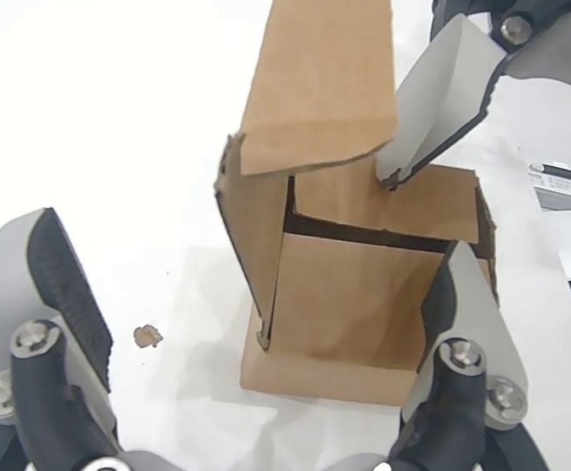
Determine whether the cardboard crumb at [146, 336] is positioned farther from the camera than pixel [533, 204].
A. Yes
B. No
B
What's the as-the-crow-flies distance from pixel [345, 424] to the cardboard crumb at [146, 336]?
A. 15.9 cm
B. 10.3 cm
B
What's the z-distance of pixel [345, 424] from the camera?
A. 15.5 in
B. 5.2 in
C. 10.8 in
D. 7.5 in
D
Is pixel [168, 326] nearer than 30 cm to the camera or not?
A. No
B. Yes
B
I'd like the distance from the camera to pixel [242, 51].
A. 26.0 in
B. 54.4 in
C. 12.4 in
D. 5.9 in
C
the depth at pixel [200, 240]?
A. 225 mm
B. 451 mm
A
